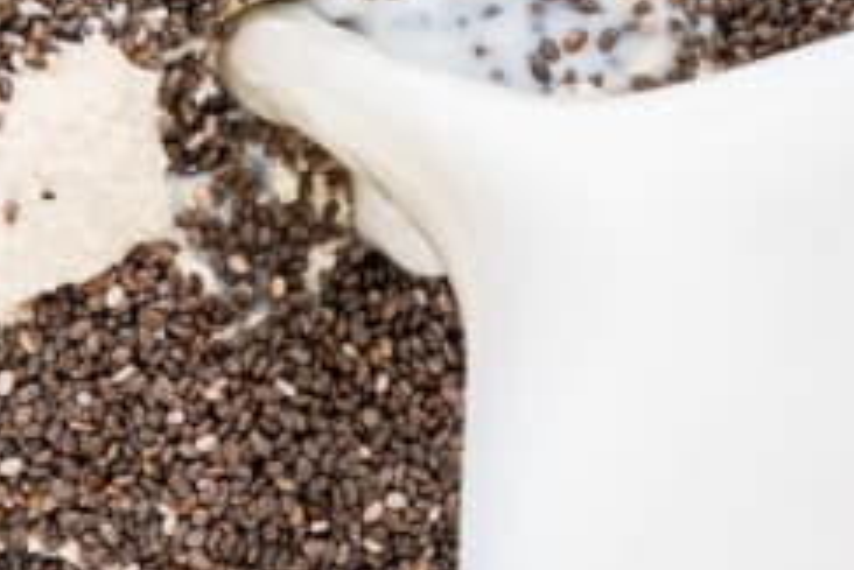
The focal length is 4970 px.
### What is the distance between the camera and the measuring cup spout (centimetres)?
34.9

